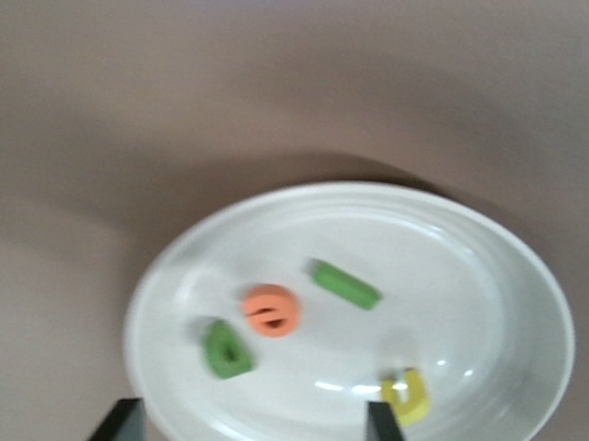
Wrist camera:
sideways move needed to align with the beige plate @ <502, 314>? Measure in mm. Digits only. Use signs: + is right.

108

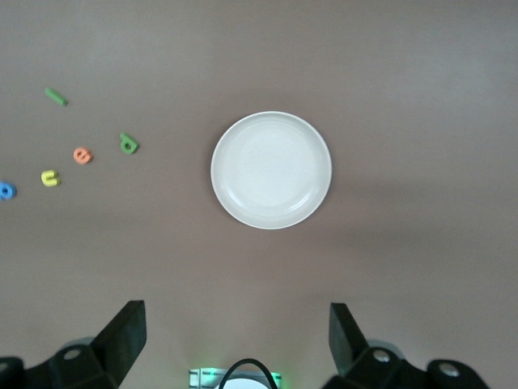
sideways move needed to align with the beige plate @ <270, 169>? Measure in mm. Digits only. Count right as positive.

31

